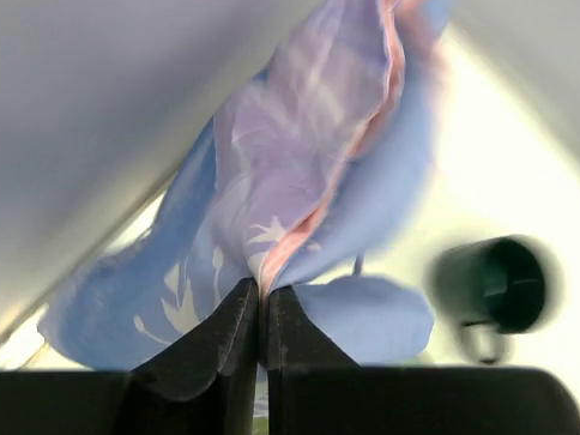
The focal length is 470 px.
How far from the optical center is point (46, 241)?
0.336m

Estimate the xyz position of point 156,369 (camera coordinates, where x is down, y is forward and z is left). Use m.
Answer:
(0.025, 0.075, 0.022)

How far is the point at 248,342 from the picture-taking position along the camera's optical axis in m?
0.091

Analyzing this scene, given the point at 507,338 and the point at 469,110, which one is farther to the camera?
the point at 469,110

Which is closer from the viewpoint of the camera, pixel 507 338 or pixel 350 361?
pixel 350 361

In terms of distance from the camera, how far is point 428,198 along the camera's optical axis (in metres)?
0.534

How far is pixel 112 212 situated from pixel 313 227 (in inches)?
11.98

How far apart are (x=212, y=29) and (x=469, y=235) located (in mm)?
372

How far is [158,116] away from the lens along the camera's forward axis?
343 mm

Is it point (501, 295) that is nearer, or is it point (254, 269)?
point (254, 269)

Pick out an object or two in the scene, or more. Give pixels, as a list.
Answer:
- blue printed cloth (314,181)

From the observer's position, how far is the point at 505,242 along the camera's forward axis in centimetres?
45.3

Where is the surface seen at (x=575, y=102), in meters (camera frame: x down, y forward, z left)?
(-0.128, 0.527, -0.319)

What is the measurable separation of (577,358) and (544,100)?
11.98 inches

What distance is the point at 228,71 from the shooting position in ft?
1.278

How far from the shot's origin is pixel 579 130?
0.550 m

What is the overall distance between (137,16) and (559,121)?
517mm

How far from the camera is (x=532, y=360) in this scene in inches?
20.67
